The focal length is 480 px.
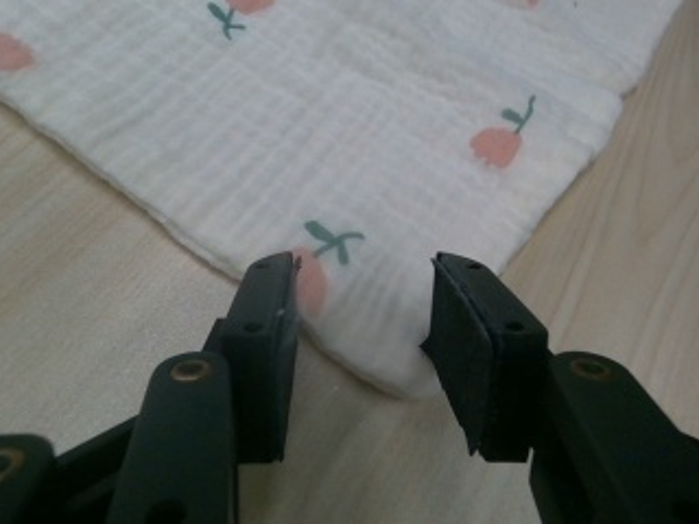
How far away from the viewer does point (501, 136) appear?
0.521 feet

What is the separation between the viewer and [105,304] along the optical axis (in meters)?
0.10

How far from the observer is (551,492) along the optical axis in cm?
6.6

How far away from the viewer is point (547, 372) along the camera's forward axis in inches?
2.79

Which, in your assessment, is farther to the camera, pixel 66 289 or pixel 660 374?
pixel 660 374

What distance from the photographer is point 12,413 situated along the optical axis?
9.2 cm

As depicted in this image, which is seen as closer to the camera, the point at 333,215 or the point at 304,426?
the point at 304,426

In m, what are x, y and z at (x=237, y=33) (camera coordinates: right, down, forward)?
(-0.036, -0.072, 0.147)

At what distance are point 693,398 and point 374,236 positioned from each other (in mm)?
101

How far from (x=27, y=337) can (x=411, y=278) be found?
0.09 meters

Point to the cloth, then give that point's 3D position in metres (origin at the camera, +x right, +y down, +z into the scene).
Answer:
(381, 350), at (0.008, 0.022, 0.119)

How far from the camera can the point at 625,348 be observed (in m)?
0.14

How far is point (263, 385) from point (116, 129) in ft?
0.29

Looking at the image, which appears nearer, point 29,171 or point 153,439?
point 153,439

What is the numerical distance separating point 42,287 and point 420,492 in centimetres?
9.8

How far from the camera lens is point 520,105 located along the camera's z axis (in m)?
0.17

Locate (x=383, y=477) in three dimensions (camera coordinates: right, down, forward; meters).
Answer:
(0.007, 0.049, 0.107)

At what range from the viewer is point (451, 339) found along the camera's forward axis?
88 mm
